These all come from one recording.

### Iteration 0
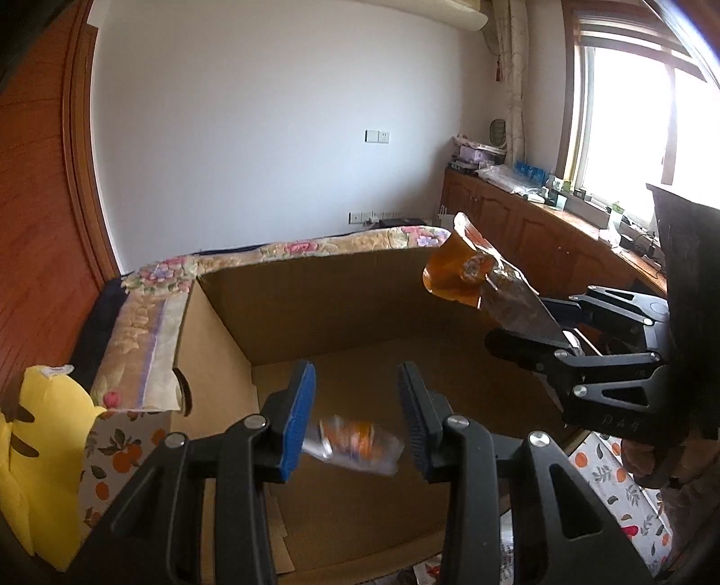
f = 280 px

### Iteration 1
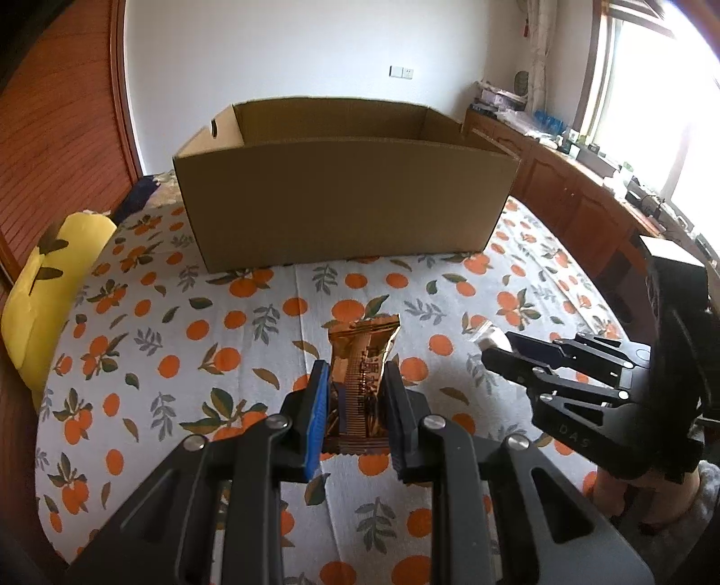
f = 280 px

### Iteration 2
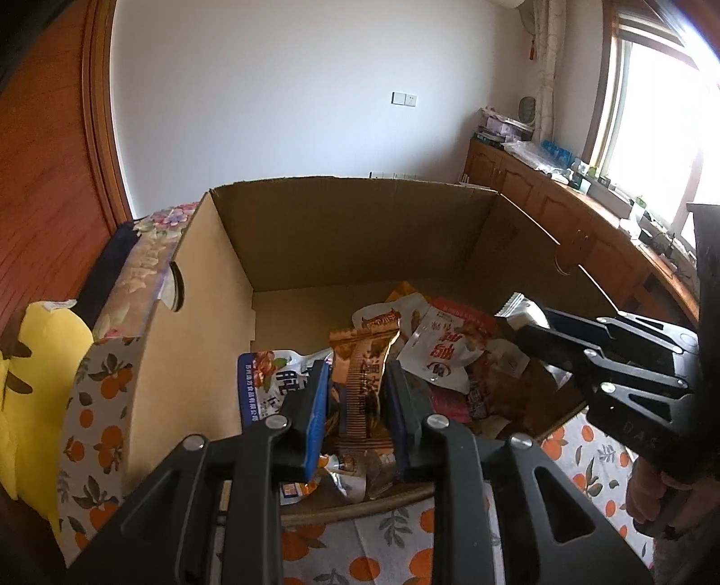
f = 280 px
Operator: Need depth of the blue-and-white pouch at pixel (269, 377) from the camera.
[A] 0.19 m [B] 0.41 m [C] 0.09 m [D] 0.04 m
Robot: A
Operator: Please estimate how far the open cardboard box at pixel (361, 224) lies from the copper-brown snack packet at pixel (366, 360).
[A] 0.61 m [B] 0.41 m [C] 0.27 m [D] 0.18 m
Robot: D
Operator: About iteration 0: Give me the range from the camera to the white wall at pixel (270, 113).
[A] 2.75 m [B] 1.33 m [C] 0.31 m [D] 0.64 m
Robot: B
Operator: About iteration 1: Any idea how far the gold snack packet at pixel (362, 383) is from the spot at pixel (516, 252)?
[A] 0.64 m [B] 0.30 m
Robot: B
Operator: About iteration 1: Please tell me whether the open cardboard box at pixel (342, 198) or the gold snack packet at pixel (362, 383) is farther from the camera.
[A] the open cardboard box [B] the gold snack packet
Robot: A
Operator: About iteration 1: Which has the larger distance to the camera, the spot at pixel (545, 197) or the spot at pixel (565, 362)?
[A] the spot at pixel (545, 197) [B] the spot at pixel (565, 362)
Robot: A
